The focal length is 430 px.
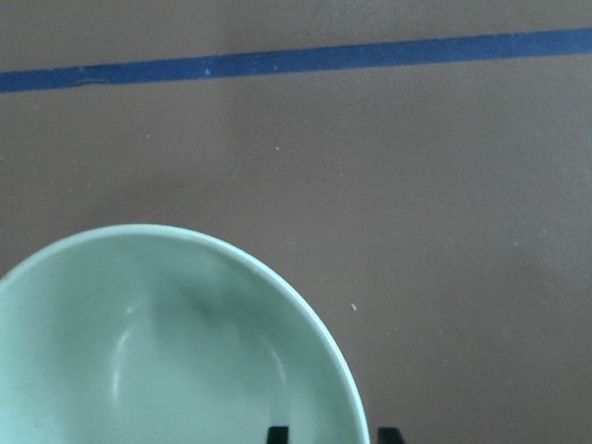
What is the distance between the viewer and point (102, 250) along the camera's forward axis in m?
0.140

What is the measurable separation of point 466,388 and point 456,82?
0.120m

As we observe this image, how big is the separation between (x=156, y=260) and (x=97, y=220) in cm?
5.4

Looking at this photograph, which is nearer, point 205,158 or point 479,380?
point 479,380

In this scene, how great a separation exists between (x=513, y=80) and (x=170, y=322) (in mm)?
168

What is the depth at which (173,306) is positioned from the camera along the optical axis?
0.564 feet

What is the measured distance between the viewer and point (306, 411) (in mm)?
165

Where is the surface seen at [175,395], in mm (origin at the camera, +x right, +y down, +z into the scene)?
(-50, 71, 174)

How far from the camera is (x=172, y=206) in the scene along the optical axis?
186mm

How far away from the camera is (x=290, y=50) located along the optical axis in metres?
0.182

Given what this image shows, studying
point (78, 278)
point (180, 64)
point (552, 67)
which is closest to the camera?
point (78, 278)

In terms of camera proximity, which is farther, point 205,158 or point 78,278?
point 205,158

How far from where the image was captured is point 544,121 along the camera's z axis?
16.7 centimetres

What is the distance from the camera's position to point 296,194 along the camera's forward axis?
0.586ft

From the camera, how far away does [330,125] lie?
178 mm

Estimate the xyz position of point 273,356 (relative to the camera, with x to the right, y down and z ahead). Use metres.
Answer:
(-0.009, 0.054, 0.170)

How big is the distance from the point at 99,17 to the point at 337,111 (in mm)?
119

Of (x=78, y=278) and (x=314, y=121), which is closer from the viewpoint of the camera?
(x=78, y=278)

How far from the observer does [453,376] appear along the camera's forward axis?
166 millimetres

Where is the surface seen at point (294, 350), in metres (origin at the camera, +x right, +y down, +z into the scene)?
(-0.001, 0.051, 0.167)

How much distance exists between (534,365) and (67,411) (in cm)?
18.0

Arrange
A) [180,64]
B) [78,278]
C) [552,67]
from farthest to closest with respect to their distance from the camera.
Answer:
[180,64] > [552,67] > [78,278]

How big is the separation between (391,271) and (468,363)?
4.6cm
